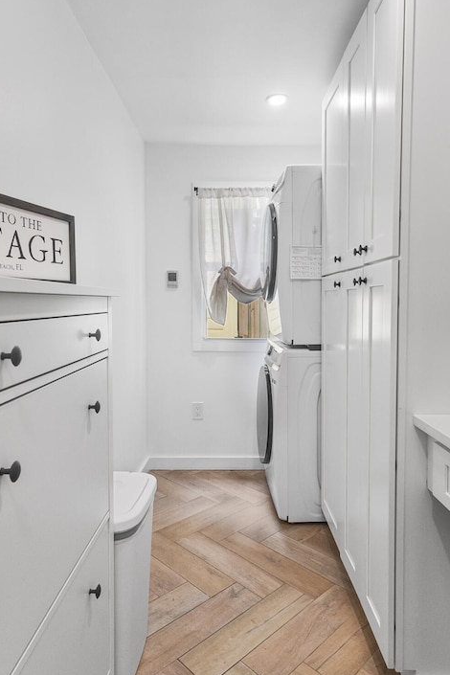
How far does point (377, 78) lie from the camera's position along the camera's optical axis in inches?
63.9

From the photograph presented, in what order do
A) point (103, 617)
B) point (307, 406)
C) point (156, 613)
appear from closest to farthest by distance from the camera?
point (103, 617) → point (156, 613) → point (307, 406)

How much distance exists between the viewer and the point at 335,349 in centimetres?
224

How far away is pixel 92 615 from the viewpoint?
118cm

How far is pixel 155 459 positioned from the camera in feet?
12.3

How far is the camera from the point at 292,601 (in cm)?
196

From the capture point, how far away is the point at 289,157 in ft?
12.3

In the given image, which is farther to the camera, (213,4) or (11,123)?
(213,4)

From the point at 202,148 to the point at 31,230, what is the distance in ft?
7.69

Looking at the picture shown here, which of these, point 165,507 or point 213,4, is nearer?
point 213,4

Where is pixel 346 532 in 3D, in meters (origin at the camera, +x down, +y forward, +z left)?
(0.79, 1.98, -0.49)

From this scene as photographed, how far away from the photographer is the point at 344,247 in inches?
82.1

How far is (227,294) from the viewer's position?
12.3 ft

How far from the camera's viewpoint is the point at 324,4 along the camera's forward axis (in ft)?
6.79

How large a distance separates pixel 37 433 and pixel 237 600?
1472 mm

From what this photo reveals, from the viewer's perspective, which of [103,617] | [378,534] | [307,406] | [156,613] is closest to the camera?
[103,617]

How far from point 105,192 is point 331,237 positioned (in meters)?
1.17

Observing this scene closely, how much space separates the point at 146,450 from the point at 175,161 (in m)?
2.12

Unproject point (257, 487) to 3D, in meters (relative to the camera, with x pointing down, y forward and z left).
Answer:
(1.02, 3.34, -0.22)

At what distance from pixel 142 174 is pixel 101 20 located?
1473mm

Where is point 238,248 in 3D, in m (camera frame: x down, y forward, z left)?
(-0.64, 3.71, -0.10)

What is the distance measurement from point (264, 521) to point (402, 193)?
1.99 m
